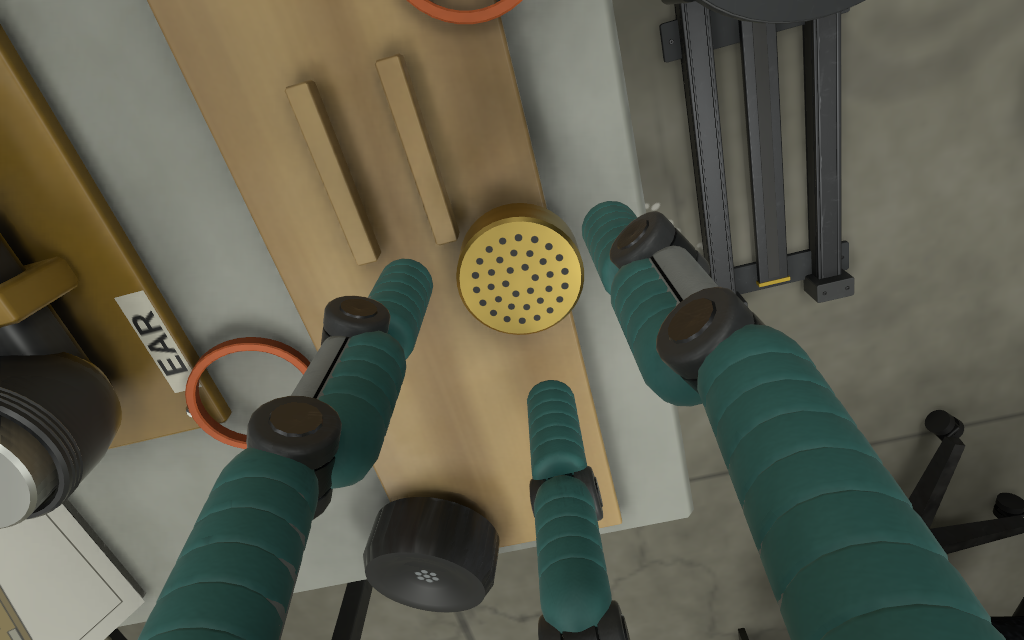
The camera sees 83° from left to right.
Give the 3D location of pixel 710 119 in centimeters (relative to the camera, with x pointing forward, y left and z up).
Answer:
(98.1, -33.6, 33.9)

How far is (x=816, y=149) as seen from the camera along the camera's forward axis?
1005mm

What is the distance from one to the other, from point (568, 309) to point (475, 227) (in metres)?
0.042

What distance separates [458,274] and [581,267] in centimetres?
4.1

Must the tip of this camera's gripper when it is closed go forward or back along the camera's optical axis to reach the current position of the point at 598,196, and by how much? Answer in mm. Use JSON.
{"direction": "forward", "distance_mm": 40}

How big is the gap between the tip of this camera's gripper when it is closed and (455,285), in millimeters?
54

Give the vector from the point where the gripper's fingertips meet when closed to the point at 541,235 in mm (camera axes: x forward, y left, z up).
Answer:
(19, -6, 29)

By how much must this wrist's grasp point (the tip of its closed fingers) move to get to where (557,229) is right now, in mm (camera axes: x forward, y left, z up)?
(19, -11, 31)

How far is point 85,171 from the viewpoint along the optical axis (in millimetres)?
199

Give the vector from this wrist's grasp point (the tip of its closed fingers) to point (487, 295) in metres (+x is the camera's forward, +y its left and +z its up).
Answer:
(0.028, 0.011, 0.010)

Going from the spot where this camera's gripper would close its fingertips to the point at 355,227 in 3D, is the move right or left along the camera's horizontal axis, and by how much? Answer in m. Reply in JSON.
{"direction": "left", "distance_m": 0.056}

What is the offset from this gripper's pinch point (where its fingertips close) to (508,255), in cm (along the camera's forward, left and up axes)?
(2.2, 0.4, 2.3)

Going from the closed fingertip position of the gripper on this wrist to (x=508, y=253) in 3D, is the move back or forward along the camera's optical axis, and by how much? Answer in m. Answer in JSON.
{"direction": "forward", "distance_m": 0.021}

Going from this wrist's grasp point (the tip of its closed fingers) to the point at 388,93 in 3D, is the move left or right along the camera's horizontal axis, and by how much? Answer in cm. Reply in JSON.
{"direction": "left", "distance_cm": 4.0}

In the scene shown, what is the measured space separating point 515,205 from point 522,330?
43mm

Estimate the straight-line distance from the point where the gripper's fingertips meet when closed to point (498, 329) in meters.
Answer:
0.035

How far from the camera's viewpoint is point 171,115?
0.635ft

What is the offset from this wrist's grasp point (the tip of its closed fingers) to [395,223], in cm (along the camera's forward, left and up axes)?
(3.5, 4.4, 3.6)

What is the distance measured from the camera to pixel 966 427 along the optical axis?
1336 millimetres

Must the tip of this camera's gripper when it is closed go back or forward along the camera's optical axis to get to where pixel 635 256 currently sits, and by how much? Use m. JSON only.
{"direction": "back", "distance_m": 0.045}
